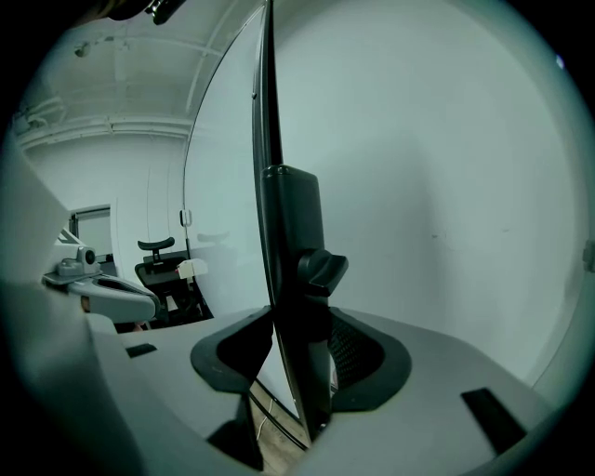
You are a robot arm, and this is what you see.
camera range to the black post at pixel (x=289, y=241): 77 millimetres
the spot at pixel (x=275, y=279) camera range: 79 millimetres
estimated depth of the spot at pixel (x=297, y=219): 79 millimetres
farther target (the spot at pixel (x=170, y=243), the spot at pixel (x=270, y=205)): The spot at pixel (x=170, y=243)
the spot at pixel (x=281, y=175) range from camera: 74 millimetres
